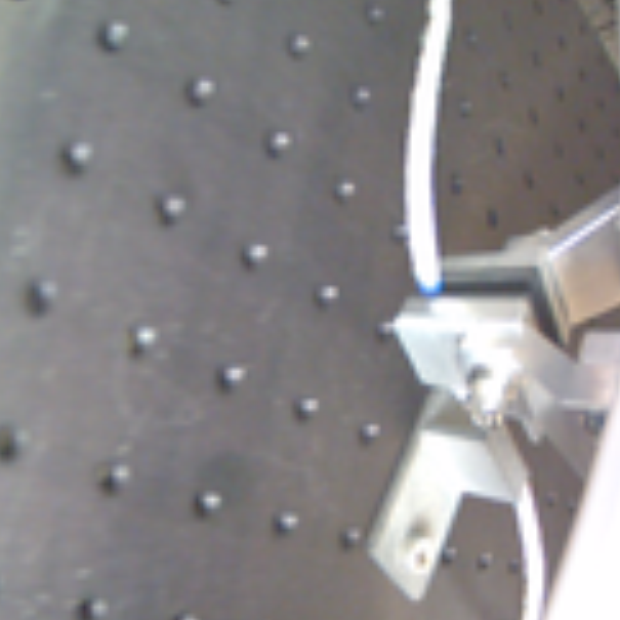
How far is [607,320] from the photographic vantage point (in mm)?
274

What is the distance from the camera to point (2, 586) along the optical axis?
0.100 meters

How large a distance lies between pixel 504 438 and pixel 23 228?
0.463 ft

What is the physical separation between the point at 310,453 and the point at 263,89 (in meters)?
0.077

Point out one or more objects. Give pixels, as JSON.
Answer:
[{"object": "cable", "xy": [427, 171]}]

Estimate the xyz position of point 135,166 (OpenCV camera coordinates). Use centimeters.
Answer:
(-4.1, -2.6, 12.1)

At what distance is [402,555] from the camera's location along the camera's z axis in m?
0.167

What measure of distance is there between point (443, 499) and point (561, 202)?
0.133m

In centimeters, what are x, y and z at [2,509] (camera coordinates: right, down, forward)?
(-6.6, 3.2, 10.1)

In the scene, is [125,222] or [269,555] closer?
[125,222]

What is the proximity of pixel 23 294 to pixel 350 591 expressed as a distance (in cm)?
11.4

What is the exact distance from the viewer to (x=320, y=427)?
0.152m

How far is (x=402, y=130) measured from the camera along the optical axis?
0.575 ft

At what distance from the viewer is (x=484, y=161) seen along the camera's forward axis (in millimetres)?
203

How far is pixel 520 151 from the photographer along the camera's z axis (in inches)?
8.65

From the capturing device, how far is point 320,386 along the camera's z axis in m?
0.152

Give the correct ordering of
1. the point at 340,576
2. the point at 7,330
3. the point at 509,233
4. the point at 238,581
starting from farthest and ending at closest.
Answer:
the point at 509,233 → the point at 340,576 → the point at 238,581 → the point at 7,330

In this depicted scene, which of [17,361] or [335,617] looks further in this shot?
[335,617]
